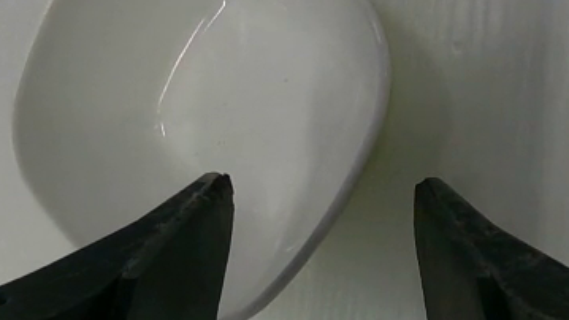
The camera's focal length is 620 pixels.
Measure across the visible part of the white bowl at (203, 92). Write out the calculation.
True size ≈ 9.8 cm
Edge pixels: (50, 9), (350, 186)
Size in pixels = √((350 - 50)² + (186 - 9)²) = 348 px
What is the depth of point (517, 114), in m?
0.167
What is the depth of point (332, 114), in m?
0.186
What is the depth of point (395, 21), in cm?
18.0
